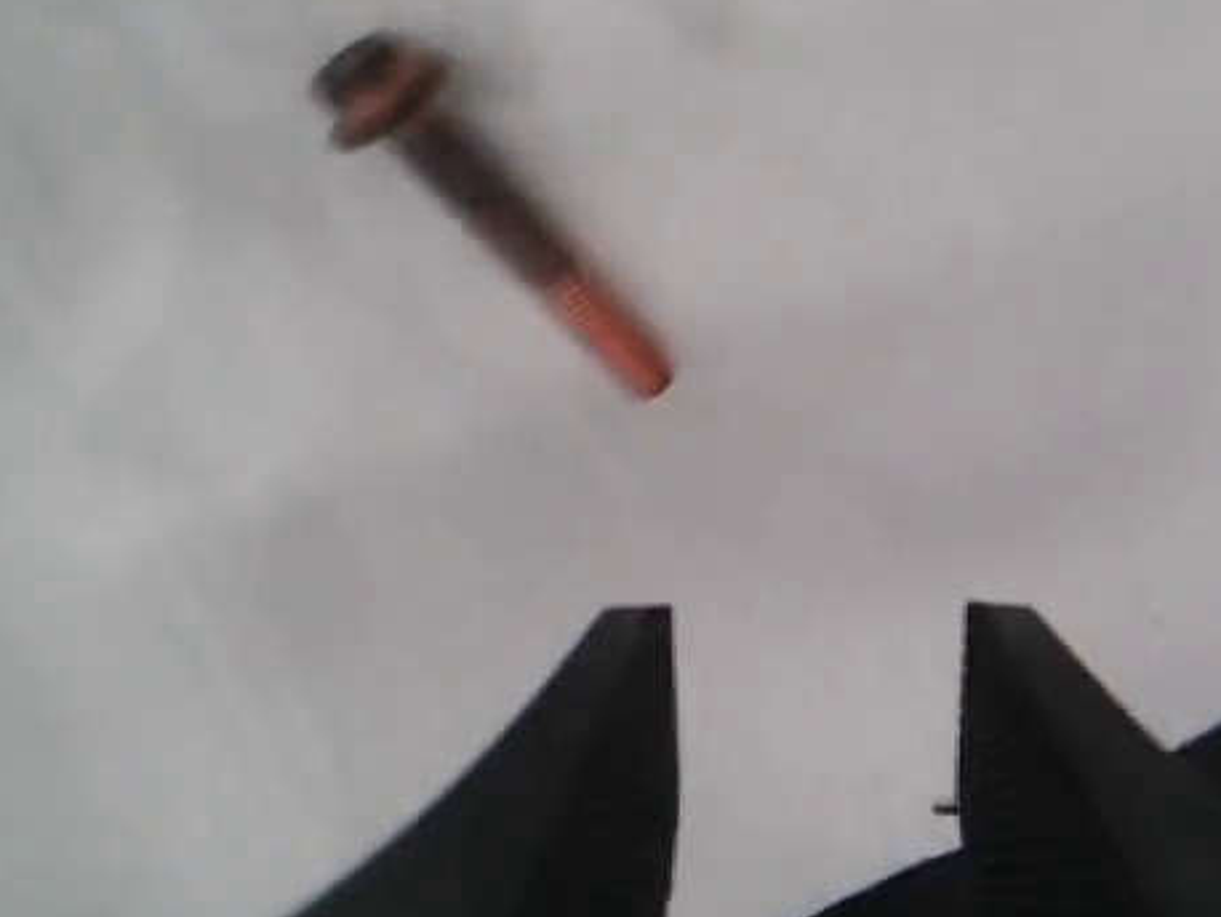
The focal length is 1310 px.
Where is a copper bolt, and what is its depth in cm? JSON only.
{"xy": [486, 211], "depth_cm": 19.4}
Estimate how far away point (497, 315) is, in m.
0.211
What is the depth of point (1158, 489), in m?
0.273
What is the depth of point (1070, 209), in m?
0.244
